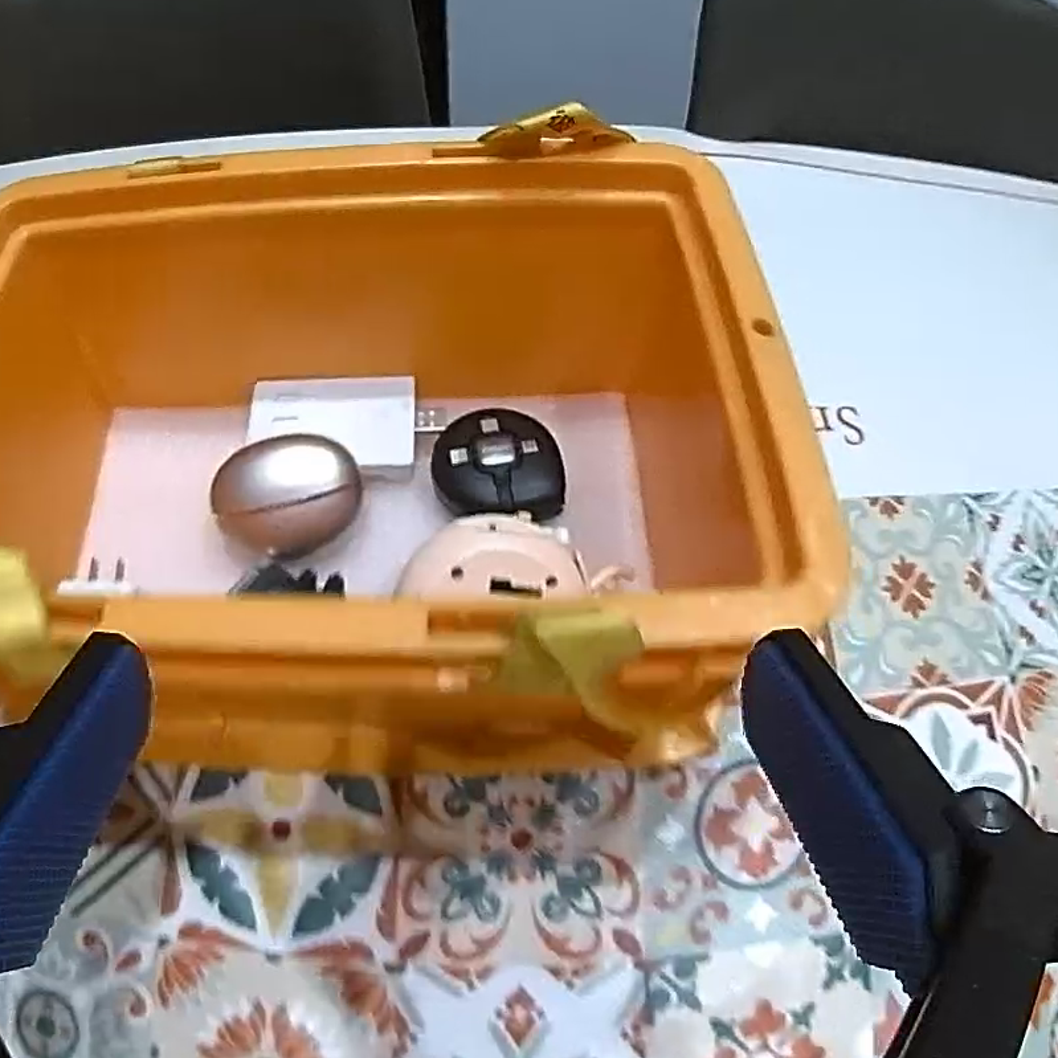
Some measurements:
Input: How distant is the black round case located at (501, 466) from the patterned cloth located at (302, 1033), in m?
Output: 0.240 m
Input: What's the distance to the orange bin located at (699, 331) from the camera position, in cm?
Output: 26.0 cm
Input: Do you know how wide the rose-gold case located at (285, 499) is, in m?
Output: 0.062 m
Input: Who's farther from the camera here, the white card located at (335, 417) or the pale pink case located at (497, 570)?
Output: The white card
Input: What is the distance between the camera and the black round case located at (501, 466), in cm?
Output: 33.4 cm
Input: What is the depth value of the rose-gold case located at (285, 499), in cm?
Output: 31.9 cm
